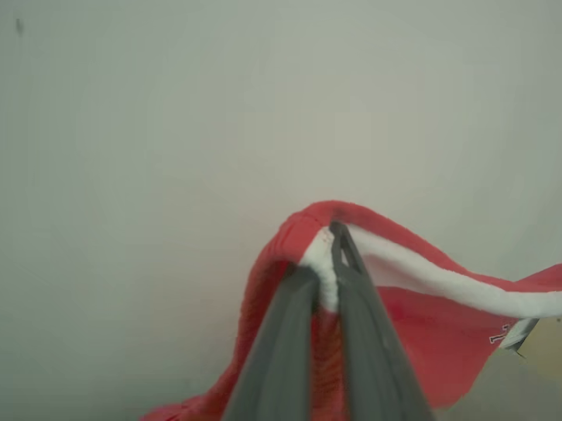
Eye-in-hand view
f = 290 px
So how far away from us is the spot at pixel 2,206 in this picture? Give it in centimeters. 19.7 centimeters
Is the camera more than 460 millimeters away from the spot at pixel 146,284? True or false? false
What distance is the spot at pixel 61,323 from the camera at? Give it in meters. 0.241 meters
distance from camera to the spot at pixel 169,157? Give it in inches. 8.8 inches
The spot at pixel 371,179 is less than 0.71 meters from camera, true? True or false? true
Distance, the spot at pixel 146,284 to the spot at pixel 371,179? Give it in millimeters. 240 millimeters
